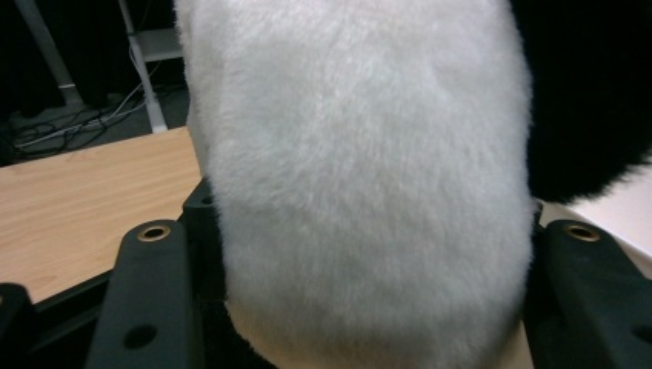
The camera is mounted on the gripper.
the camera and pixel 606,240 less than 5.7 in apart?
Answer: yes
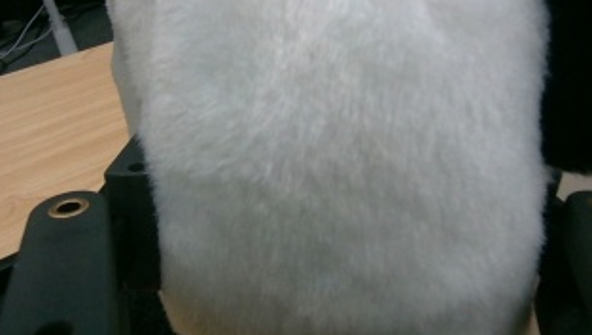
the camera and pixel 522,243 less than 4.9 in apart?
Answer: yes
